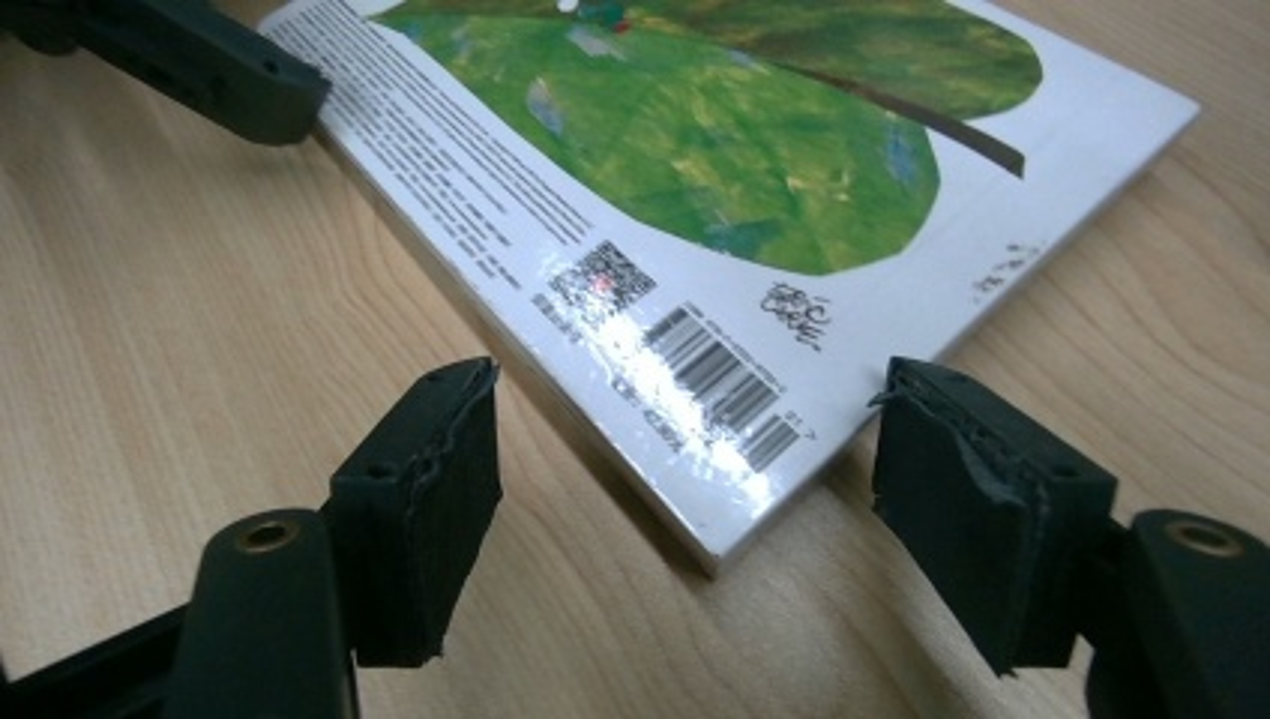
- For my lab report, what is the width of the QR code? Tell me briefly.
- Roughly 12 mm.
- What's the distance from my viewpoint to the QR code? Tell me briefly.
- The QR code sits about 105 mm away.
- What's the camera depth reading for the book? Tell me briefly.
- Its depth is about 113 mm.
